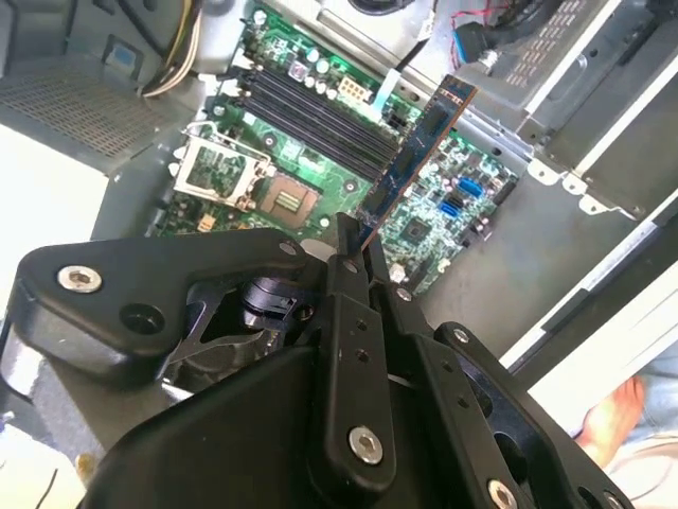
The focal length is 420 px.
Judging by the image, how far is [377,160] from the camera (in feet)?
1.100

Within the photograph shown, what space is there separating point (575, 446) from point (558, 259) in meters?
0.214

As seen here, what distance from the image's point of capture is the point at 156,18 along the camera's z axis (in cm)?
29.6

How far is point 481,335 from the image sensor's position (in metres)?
0.313

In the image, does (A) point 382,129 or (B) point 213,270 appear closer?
(B) point 213,270

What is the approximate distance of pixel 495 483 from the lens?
65 millimetres

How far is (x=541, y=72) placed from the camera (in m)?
0.201

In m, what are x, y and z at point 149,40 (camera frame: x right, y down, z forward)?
(-0.137, -0.155, 0.302)

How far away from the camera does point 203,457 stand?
0.057 meters

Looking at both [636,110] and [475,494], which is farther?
[636,110]

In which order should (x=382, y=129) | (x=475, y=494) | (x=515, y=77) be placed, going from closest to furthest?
1. (x=475, y=494)
2. (x=515, y=77)
3. (x=382, y=129)

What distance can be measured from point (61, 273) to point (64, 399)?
0.020m

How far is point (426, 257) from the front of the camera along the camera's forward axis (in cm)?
38.5

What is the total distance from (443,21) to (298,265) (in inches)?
10.76

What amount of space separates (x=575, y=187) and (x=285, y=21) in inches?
8.64

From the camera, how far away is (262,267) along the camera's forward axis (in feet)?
0.328

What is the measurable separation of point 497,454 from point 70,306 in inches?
2.93

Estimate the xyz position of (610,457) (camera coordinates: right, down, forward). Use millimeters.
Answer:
(496, 370, 754)

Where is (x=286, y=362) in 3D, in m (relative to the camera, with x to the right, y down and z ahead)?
(-0.010, 0.021, 0.081)

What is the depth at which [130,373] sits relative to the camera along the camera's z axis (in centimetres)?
6.6

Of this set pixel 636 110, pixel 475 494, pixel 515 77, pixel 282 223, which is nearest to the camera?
pixel 475 494

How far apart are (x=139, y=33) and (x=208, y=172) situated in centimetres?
10.8
